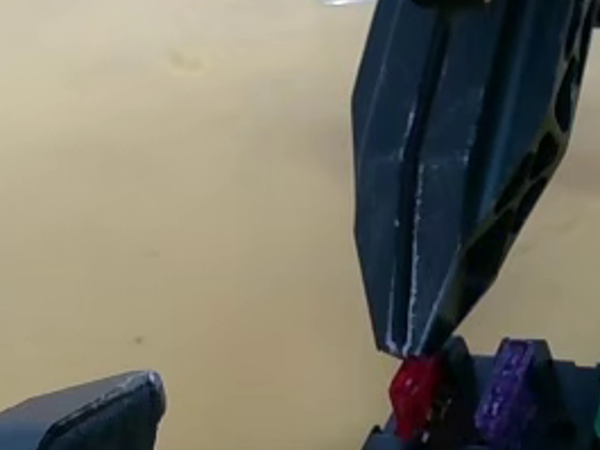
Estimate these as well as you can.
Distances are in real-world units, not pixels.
the spot at (422, 401) → the spot at (374, 182) length: 3.7 cm
the spot at (241, 71) depth: 32.3 cm
the spot at (553, 433) depth (from camera): 14.4 cm
depth of the spot at (573, 405): 14.7 cm
the spot at (134, 448)-to-spot at (374, 182) depth gap: 5.2 cm
the spot at (392, 32) z-depth: 15.3 cm
straight-line distance the spot at (553, 433) to the spot at (573, 405): 0.7 cm
point-to-point distance the spot at (134, 448)–the spot at (392, 32): 8.7 cm
